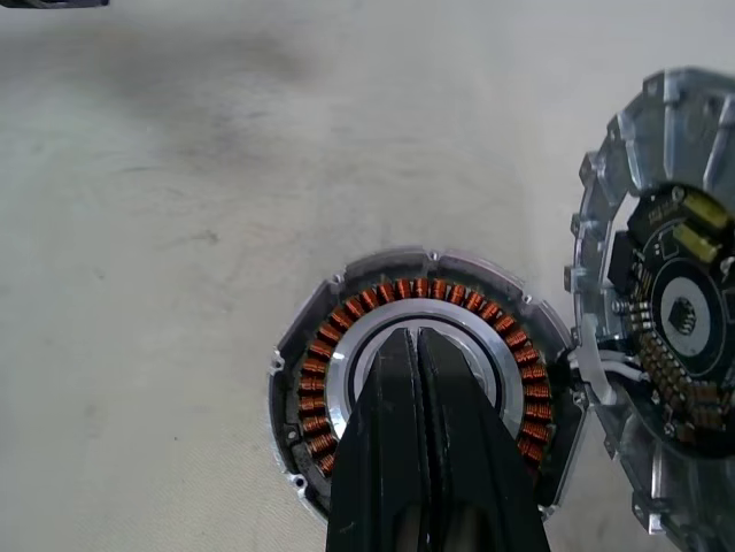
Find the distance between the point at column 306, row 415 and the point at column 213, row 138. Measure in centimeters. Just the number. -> 15.1
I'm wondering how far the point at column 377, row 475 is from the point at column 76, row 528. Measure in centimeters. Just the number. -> 11.2
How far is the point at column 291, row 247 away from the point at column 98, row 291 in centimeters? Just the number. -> 7.3
